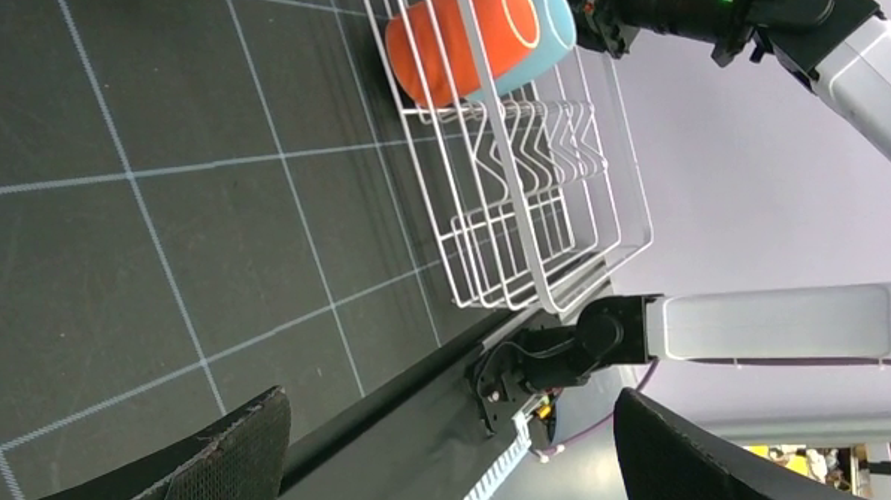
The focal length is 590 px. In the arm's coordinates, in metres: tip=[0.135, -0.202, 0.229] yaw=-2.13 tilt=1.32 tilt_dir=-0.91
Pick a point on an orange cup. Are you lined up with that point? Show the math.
Orange cup: at (508, 18)
Going straight down, the gripper lands at: (76, 439)
Offset right in the picture ≈ 0.184 m
Offset up in the picture ≈ 0.306 m
Picture right, in the arm's axes = (cos(yaw), sin(yaw)) = (cos(-2.13), sin(-2.13)) = (-0.531, -0.848)
Picture up, in the arm's axes = (-sin(yaw), cos(yaw)) = (0.848, -0.531)
Move = offset right × picture right + offset up × picture up = 0.184 × (-0.531, -0.848) + 0.306 × (0.848, -0.531) = (0.162, -0.319) m
Target = tip + move = (0.135, -0.202) + (0.162, -0.319) = (0.297, -0.521) m
Distance to move = √(0.162² + (-0.319)²) = 0.358 m
Lined up (within 0.02 m)? 0.358 ≥ 0.02, so no
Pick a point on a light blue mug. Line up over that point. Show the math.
Light blue mug: at (557, 24)
Going straight down, the gripper lands at: (76, 439)
Offset right in the picture ≈ 0.261 m
Offset up in the picture ≈ 0.357 m
Picture right, in the arm's axes = (cos(yaw), sin(yaw)) = (cos(-2.13), sin(-2.13)) = (-0.531, -0.848)
Picture up, in the arm's axes = (-sin(yaw), cos(yaw)) = (0.848, -0.531)
Move = offset right × picture right + offset up × picture up = 0.261 × (-0.531, -0.848) + 0.357 × (0.848, -0.531) = (0.164, -0.411) m
Target = tip + move = (0.135, -0.202) + (0.164, -0.411) = (0.299, -0.613) m
Distance to move = √(0.164² + (-0.411)²) = 0.443 m
Lined up to begin with (within 0.02 m)? 0.443 ≥ 0.02, so no
